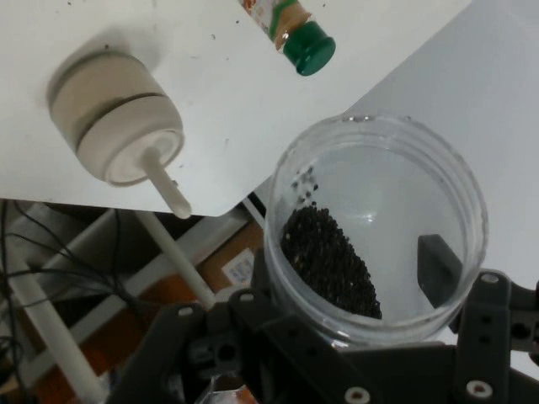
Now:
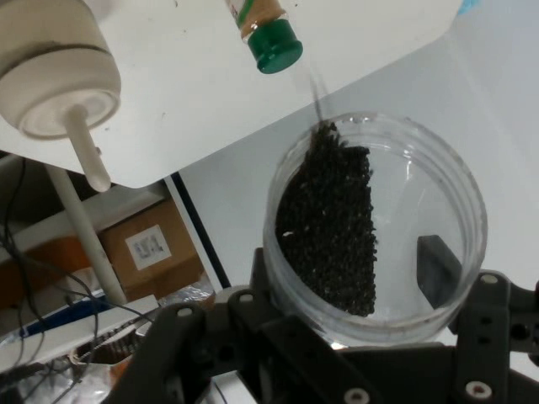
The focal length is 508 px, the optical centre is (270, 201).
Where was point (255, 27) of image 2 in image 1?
[287, 36]
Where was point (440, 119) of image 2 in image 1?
[503, 75]
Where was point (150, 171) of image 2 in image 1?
[227, 196]
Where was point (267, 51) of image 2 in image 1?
[302, 55]
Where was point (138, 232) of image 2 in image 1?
[232, 259]
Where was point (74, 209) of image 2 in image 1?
[169, 248]
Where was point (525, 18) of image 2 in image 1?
out of view
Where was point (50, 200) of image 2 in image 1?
[148, 246]
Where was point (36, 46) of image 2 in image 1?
[104, 106]
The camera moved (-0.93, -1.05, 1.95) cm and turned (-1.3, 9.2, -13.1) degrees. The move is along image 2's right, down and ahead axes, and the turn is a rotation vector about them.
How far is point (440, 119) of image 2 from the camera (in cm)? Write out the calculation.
Match in image 1: (503, 75)
Lens distortion: small
Corrected for the turn = (503, 75) rotated by (1.3, -9.2, 13.1) degrees = (434, 115)
Parallax in x = 434 - 440 = -6 px, too small to triangulate
Depth ≈ 107.7 cm
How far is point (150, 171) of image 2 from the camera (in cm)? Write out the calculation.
Match in image 1: (227, 196)
Lens distortion: small
Corrected for the turn = (227, 196) rotated by (1.3, -9.2, 13.1) degrees = (147, 165)
Parallax in y = 165 - 171 = -6 px, too small to triangulate
Depth ≈ 81.9 cm
